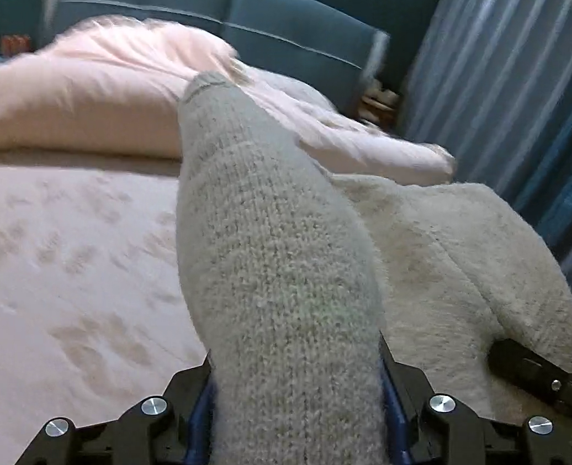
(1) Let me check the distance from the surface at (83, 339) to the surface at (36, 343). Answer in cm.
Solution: ~7.2 cm
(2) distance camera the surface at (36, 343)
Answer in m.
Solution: ~0.345 m
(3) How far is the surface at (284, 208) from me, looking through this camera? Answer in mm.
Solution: ~120 mm
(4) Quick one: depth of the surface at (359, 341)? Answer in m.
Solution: ~0.092 m
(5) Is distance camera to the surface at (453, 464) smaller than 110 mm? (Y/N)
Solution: Y
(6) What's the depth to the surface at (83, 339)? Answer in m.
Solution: ~0.387 m
